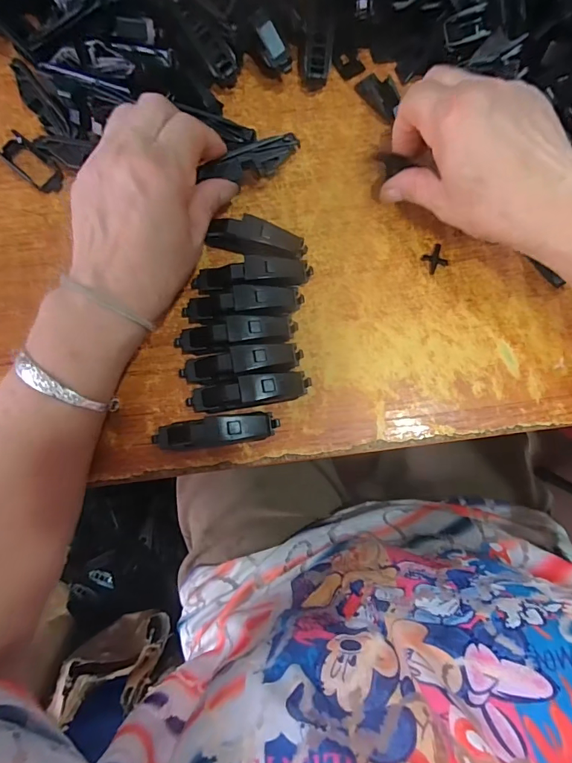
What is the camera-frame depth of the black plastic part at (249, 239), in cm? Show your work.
Opposite edges: (208, 227), (306, 249)
Real size across the view ≈ 7.1 cm
Apparent size = √((306 - 208)² + (249 - 227)²) = 100 px
Focal length ≈ 430 px
Distance from the camera = focal length · real size / apparent size = 430 · 7.1 / 100 = 30.5 cm
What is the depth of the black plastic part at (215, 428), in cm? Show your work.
Opposite edges: (151, 441), (279, 422)
Real size across the view ≈ 8.5 cm
Apparent size = √((279 - 151)² + (441 - 422)²) = 129 px
Distance from the camera = focal length · real size / apparent size = 430 · 8.5 / 129 = 28.3 cm
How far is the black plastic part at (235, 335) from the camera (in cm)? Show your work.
Opposite edges: (174, 342), (294, 324)
Real size across the view ≈ 8.2 cm
Apparent size = √((294 - 174)² + (342 - 324)²) = 121 px
Distance from the camera = focal length · real size / apparent size = 430 · 8.2 / 121 = 29.1 cm
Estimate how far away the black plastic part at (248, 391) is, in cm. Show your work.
Opposite edges: (187, 401), (310, 380)
Real size across the view ≈ 8.3 cm
Apparent size = √((310 - 187)² + (401 - 380)²) = 125 px
Distance from the camera = focal length · real size / apparent size = 430 · 8.3 / 125 = 28.6 cm
